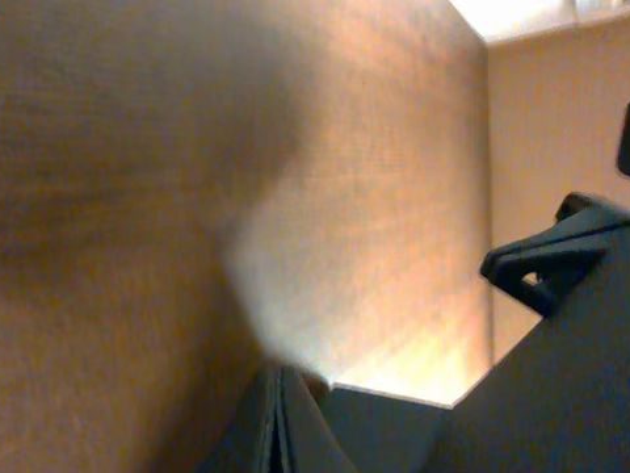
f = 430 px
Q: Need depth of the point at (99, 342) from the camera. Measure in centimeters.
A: 15.3 cm.
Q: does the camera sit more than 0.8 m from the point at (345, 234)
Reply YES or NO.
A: NO.
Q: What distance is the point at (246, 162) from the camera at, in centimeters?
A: 22.7 cm.
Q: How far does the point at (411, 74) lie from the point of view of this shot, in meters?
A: 0.459 m.
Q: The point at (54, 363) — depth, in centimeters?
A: 13.9 cm.
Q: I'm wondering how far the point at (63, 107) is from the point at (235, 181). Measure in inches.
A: 3.6 in.
